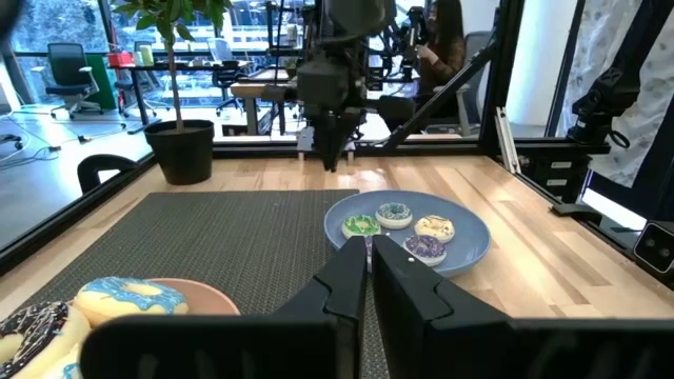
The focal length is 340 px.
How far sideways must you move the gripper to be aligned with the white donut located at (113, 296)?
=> left: 0.172 metres
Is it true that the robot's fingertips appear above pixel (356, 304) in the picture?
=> yes
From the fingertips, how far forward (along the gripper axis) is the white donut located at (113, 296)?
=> about 0.104 metres
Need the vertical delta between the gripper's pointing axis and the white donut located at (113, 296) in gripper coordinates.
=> down: 0.096 metres
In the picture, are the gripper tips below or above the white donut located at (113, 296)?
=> above
